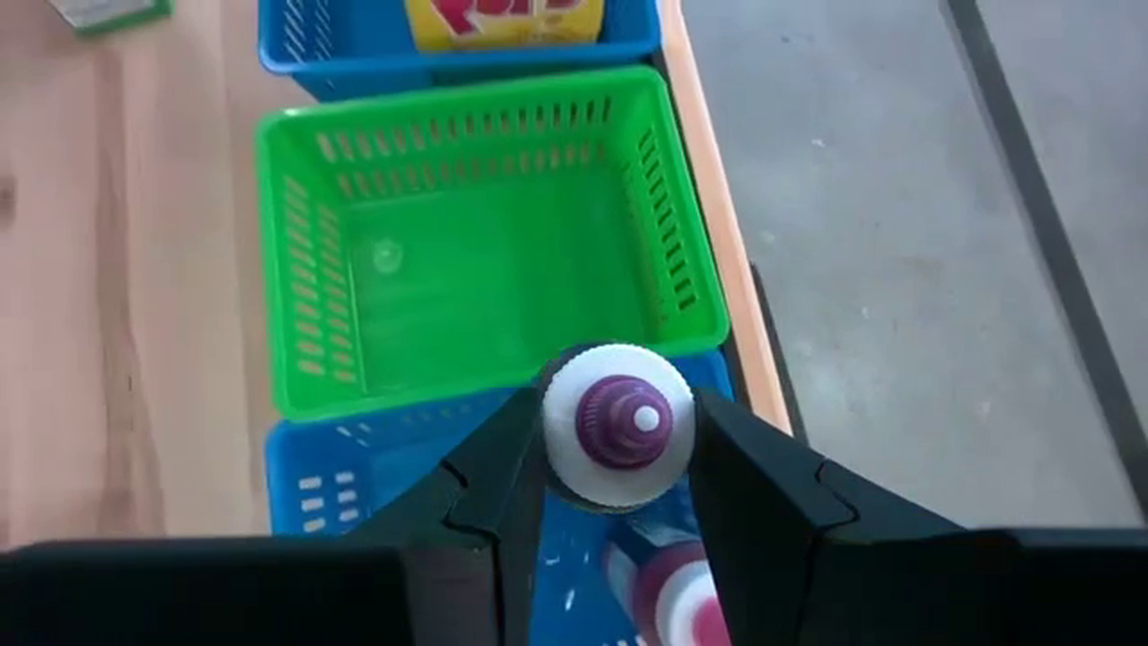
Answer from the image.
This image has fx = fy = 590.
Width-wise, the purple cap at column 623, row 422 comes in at 0.015 meters.
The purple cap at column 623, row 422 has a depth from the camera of 0.091 meters.
